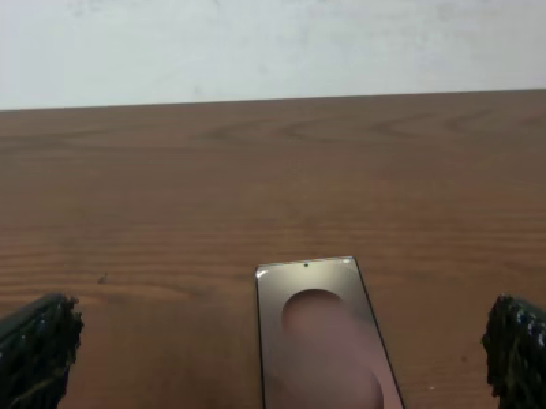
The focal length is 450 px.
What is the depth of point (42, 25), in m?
0.543
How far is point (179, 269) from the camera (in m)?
0.339
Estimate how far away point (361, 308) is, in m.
0.293
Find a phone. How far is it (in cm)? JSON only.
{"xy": [326, 367], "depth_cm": 25.6}
